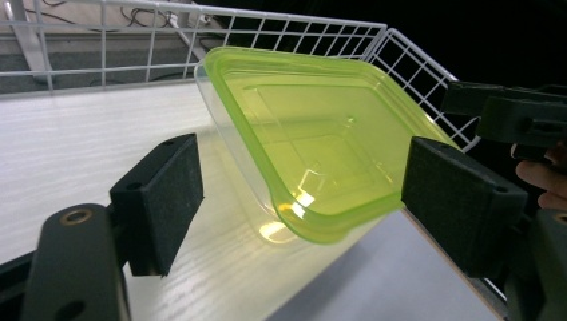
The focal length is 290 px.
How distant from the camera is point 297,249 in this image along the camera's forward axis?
0.370 m

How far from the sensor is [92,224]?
6.7 centimetres

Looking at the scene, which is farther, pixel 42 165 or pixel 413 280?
pixel 413 280

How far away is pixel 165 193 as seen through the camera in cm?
8.0

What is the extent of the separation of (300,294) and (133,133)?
0.974 ft

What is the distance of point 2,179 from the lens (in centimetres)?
28.6

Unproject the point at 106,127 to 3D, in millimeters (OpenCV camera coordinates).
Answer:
(-227, -42, 370)

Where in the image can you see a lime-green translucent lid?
(314, 141)

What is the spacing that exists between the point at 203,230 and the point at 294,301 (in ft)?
0.446

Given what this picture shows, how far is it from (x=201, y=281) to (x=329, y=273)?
0.563 ft

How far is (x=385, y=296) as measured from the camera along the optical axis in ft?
1.315

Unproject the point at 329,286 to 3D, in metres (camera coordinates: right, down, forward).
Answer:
(0.059, 0.162, 0.372)

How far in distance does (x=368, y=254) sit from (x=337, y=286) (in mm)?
83

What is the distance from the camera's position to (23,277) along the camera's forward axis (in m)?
0.065

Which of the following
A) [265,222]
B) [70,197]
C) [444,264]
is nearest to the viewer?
[70,197]

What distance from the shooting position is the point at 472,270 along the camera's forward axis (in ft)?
0.251

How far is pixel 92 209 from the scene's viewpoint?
7.2 centimetres

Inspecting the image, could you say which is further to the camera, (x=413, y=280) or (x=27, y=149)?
(x=413, y=280)
